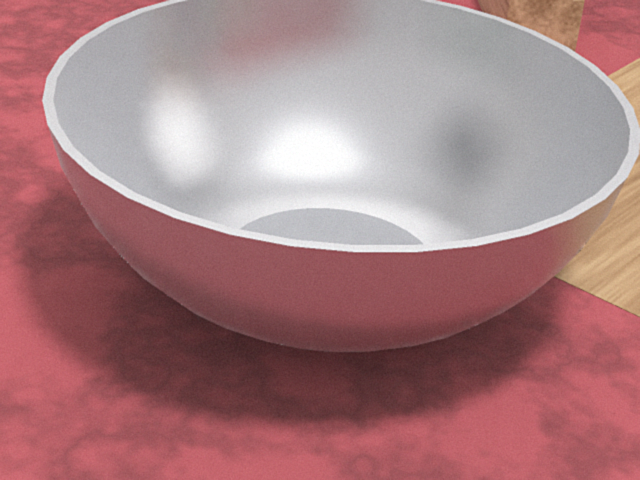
(1) What's the depth to the bowl at (339, 161)? Answer in millimetres. Format: JSON
Solution: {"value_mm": 447}
(2) From the camera's viewpoint, is the point at (333, 149) closer in than the point at (73, 86)? Format: JSON
Solution: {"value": false}
(3) What's the camera's distance to the point at (535, 185)? Answer in millimetres. Format: JSON
Solution: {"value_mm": 411}
(4) So how far away from us is the point at (174, 7) in this picture? Answer in millimetres. Format: JSON
Solution: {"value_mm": 425}
(5) Between the bowl at (339, 161) and the point at (333, 149), how far is it? Answer in millimetres. Format: JSON
Solution: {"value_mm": 5}
(6) How far is it from the point at (73, 86) over to the point at (586, 73)? Answer in millimetres. Format: JSON
Solution: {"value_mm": 163}
